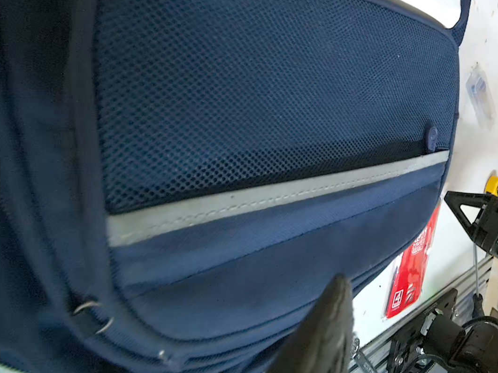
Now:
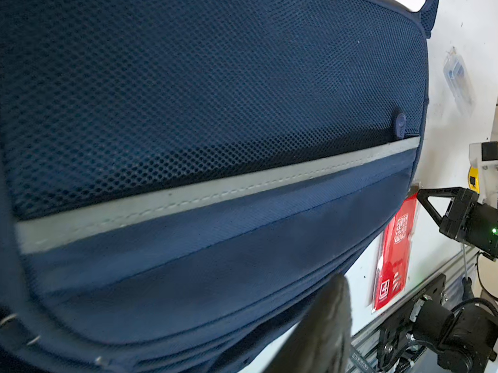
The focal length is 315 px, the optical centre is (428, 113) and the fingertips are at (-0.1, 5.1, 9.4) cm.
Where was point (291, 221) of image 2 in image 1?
[333, 228]
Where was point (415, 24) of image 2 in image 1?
[449, 40]
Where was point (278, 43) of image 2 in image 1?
[329, 55]
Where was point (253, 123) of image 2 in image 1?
[304, 131]
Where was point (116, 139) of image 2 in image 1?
[190, 142]
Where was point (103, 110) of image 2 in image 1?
[181, 114]
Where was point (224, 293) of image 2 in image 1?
[273, 297]
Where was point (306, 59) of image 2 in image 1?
[352, 71]
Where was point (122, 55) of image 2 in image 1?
[199, 63]
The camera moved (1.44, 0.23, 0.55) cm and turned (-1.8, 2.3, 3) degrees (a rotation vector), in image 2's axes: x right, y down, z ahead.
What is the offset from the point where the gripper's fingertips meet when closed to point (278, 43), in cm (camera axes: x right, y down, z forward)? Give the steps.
Match in image 1: (329, 55)
Lens distortion: small
Corrected for the turn = (329, 55) rotated by (1.8, -2.3, -3) degrees = (311, 50)
Parallax in x = 311 - 278 = 33 px
Pixels from centre = 311 - 428 = -117 px
Depth = (focal length * move right - pixels from centre * move ahead) / parallax = (315 * 1.44 - (-117) * 0.55) / 33 = (453.6 - (-64.35)) / 33 = 517.95 / 33 = 15.7 cm
Right of the camera ≈ -7.5 cm
Down from the camera ≈ -3.3 cm
From the fingertips = (right, down, depth) - fingertips = (-7.5, -3.3, 15.7) - (-0.1, 5.1, 9.4) = (-7.4, -8.4, 6.3) cm
Between the fingers? no
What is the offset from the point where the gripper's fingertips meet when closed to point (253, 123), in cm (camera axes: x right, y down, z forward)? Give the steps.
Match in image 1: (304, 131)
Lens distortion: small
Corrected for the turn = (304, 131) rotated by (1.8, -2.3, -3) degrees = (290, 128)
Parallax in x = 290 - 253 = 37 px
Pixels from centre = 290 - 428 = -138 px
Depth = (focal length * move right - pixels from centre * move ahead) / parallax = (315 * 1.44 - (-138) * 0.55) / 37 = (453.6 - (-75.9)) / 37 = 529.5 / 37 = 14.3 cm
Right of the camera = (x - centre x) * depth / focal length = (253 - 428) * 14.3 / 315 = -7.9 cm
Down from the camera = (y - centre y) * depth / focal length = (123 - 113) * 14.3 / 315 = 0.5 cm
From the fingertips = (right, down, depth) - fingertips = (-7.9, 0.5, 14.3) - (-0.1, 5.1, 9.4) = (-7.8, -4.6, 4.9) cm
Between the fingers? no
